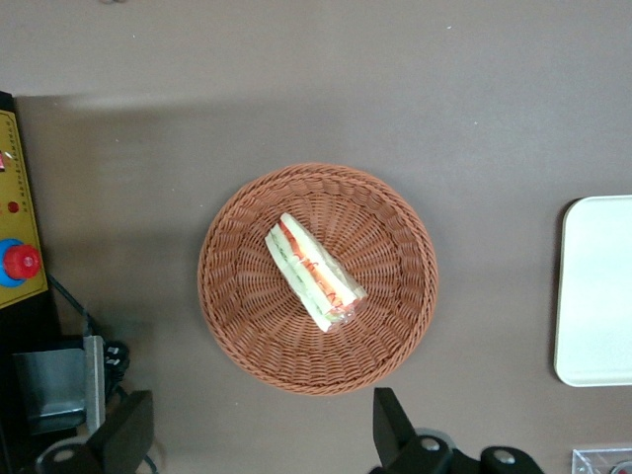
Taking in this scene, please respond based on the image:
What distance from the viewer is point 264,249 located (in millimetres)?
499

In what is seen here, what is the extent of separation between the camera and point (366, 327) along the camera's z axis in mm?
518

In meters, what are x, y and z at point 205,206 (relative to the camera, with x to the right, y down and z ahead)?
(-0.150, -0.047, 0.510)

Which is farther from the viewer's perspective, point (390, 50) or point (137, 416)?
point (390, 50)

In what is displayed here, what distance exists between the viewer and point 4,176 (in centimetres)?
45.1

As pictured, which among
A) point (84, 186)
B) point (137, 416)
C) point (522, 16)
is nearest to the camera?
point (137, 416)

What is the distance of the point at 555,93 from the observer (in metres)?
0.480

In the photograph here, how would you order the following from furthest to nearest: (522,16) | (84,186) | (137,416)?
(84,186) > (522,16) > (137,416)

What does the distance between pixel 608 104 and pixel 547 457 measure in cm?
49.8

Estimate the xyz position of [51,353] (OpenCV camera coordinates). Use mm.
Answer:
(-340, 142, 485)

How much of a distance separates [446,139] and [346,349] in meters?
0.307

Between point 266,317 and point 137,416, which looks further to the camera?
point 266,317

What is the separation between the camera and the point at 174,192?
507 millimetres

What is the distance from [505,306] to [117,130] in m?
0.570

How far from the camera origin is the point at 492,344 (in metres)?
0.534

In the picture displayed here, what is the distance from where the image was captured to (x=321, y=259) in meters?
0.427

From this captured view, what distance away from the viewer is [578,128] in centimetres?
48.6

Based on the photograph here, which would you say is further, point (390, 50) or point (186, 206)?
point (186, 206)

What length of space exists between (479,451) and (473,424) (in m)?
0.046

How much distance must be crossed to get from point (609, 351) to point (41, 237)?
79.8 centimetres

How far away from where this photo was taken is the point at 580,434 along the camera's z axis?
0.553m

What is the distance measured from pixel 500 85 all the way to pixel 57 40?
560mm

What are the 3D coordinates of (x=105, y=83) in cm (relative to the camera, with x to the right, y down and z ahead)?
(-27.3, -20.3, 48.7)
